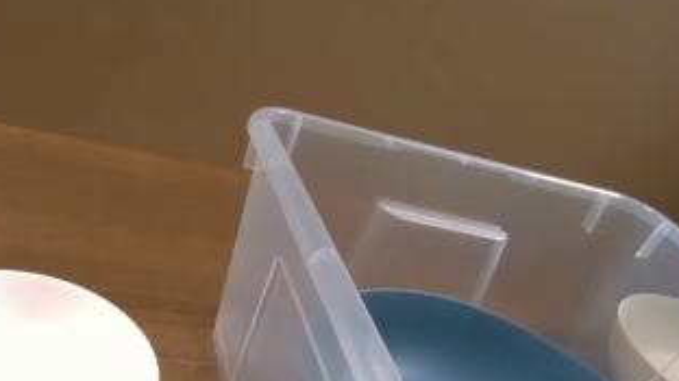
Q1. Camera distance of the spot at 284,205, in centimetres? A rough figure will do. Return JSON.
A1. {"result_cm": 29}

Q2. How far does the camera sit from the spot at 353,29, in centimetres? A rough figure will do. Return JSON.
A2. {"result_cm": 62}

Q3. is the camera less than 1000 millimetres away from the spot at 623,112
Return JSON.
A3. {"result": true}

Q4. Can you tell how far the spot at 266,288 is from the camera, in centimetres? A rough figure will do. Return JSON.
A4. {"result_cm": 33}

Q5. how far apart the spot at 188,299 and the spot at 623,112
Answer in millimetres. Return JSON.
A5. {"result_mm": 495}

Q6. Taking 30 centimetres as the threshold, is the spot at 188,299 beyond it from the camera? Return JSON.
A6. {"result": true}

